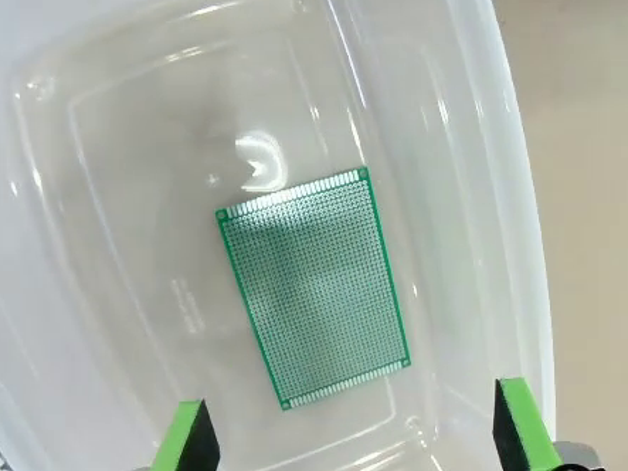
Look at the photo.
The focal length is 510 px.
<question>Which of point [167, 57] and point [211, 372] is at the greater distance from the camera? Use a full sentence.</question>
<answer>Comparing point [167, 57] with point [211, 372], the object at greater depth is point [211, 372].</answer>
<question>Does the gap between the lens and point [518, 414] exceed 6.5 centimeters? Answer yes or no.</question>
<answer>Yes.</answer>
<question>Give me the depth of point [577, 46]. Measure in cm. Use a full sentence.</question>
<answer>From the look of it, point [577, 46] is 27.6 centimeters from the camera.</answer>
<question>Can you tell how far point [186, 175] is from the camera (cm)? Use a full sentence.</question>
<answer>From where the picture was taken, point [186, 175] is about 24.6 centimeters away.</answer>
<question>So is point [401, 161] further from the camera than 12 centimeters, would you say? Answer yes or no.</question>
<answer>Yes.</answer>
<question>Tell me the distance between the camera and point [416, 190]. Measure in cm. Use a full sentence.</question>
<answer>The depth of point [416, 190] is 27.2 centimeters.</answer>
